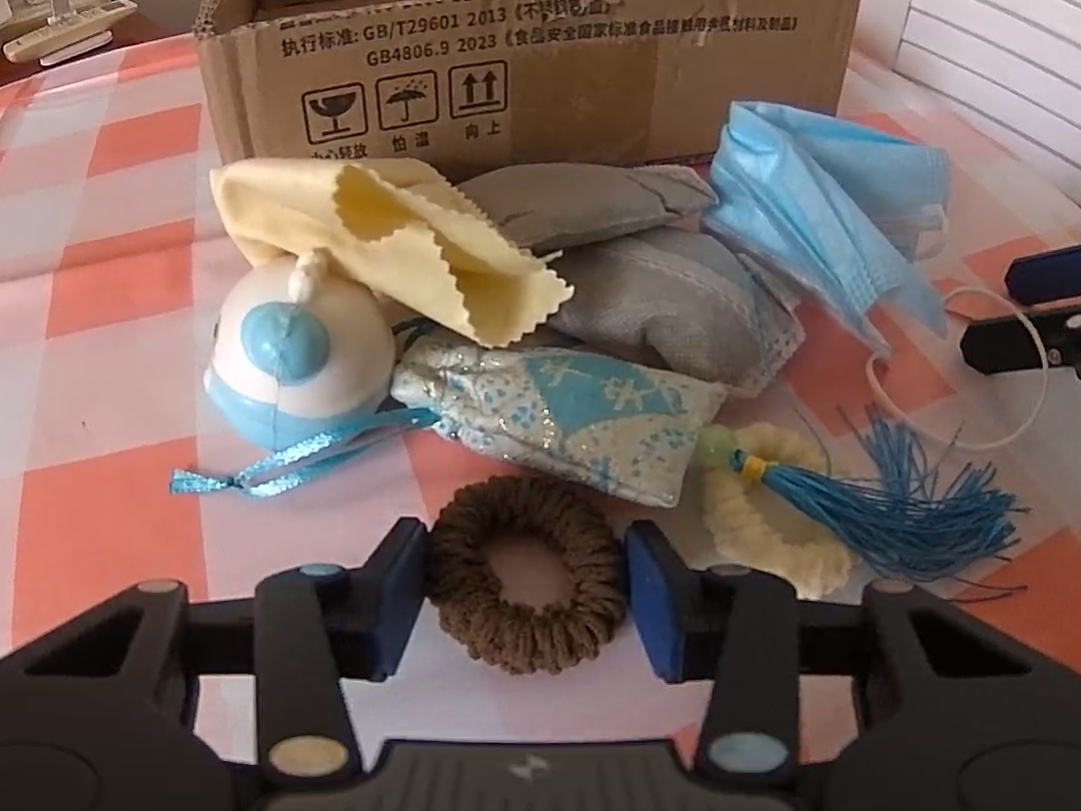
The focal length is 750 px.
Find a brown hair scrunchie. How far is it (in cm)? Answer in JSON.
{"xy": [522, 639], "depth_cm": 13.6}
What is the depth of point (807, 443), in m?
0.177
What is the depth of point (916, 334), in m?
0.230
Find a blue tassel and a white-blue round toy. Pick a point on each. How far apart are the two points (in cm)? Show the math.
Blue tassel: at (917, 530), depth ≈ 15.9 cm
White-blue round toy: at (305, 349), depth ≈ 15.8 cm
Gap across the image ≈ 14.8 cm
Depth gap = 15.9 - 15.8 = 0.1 cm
Distance = sqrt(gap across the image^2 + depth gap^2) = sqrt(14.8^2 + 0.1^2) = 14.8 cm
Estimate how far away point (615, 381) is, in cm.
17.5
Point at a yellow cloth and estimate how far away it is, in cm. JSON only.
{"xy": [388, 218], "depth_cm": 15.2}
